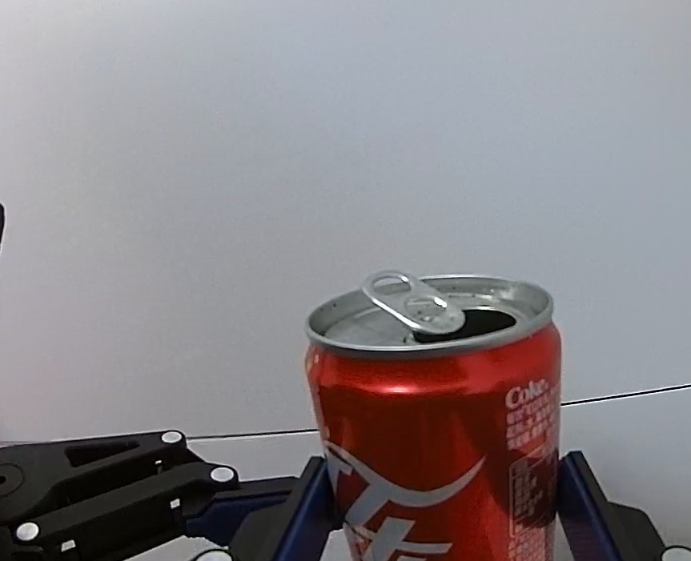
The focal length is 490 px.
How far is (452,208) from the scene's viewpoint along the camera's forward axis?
0.279m

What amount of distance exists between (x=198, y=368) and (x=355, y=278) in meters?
0.129

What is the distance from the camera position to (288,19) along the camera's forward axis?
0.263m

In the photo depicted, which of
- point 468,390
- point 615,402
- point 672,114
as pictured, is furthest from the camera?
point 615,402

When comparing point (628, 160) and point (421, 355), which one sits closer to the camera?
point (421, 355)

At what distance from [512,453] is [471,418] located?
13 millimetres

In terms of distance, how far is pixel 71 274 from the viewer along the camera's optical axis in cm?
32.4

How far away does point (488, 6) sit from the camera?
0.246 metres

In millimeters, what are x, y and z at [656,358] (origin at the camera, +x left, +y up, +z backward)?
(-212, -49, -283)

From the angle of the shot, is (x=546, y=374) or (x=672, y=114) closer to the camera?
(x=546, y=374)

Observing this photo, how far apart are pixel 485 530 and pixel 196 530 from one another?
9.1 cm

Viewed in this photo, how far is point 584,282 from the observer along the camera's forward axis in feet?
0.911

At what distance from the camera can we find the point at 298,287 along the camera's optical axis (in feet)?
0.994

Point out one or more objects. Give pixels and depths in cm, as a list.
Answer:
- can (441,429): 8.4 cm

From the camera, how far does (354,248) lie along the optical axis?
292 mm

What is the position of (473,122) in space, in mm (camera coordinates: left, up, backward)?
(-70, 92, -265)

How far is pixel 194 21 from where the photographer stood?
0.269 m
